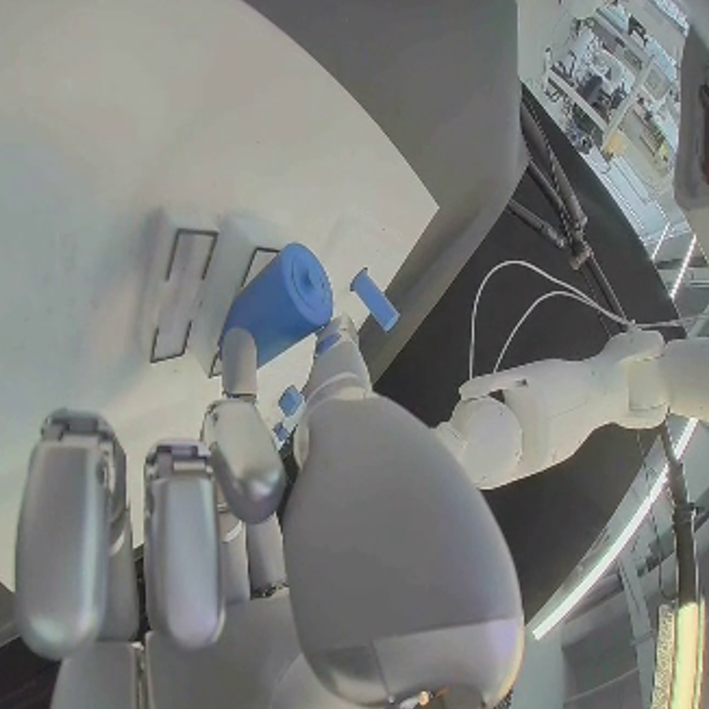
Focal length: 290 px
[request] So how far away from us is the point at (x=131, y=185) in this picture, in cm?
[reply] 7.4 cm
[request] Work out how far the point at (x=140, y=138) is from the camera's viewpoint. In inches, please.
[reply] 2.7 in
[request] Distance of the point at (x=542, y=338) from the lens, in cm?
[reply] 69.9 cm
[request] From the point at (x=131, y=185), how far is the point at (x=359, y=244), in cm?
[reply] 17.2 cm
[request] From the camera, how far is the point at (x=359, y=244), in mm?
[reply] 227 mm
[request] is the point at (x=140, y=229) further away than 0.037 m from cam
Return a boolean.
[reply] true
